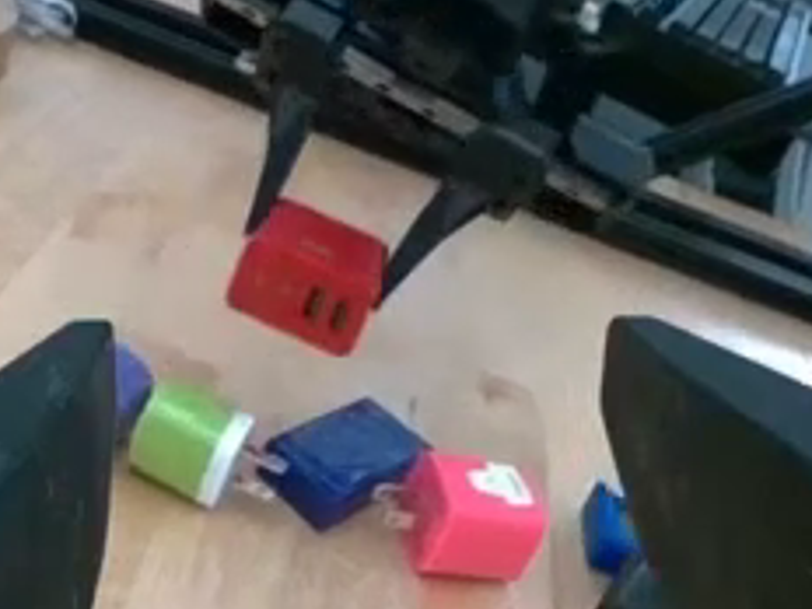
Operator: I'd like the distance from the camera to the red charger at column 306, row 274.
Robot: 37.1 centimeters
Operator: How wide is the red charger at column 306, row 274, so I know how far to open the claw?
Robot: 4.6 centimeters
